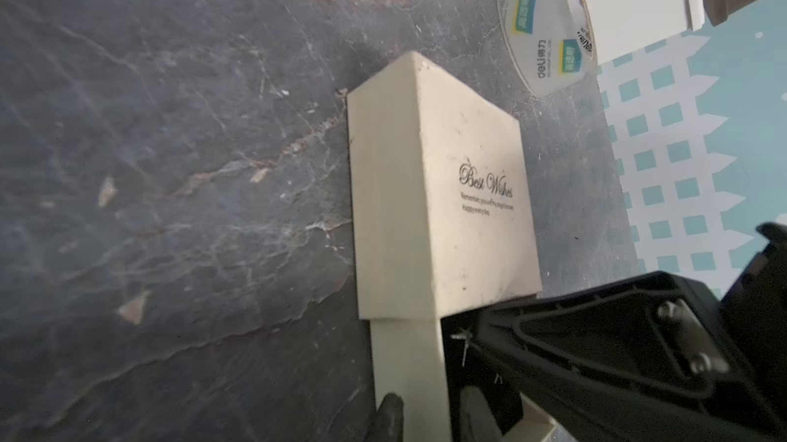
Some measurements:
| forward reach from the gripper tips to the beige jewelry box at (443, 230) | 3 cm |
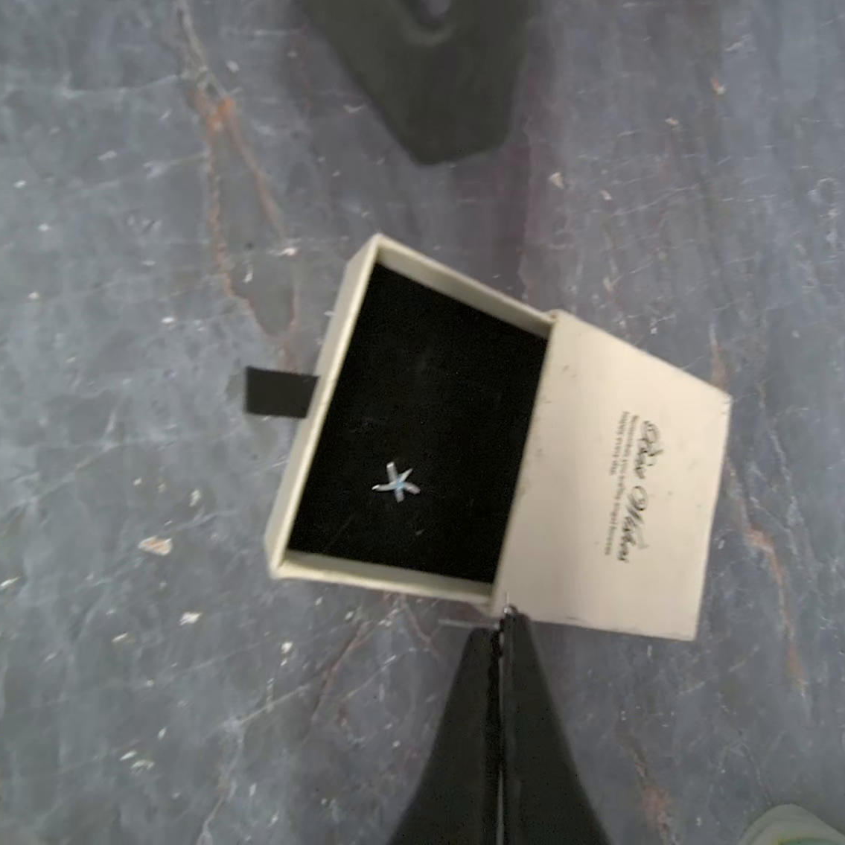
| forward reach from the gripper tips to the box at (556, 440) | 6 cm |
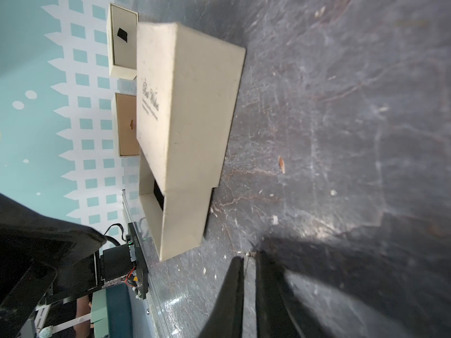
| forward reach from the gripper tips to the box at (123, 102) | 24 cm |
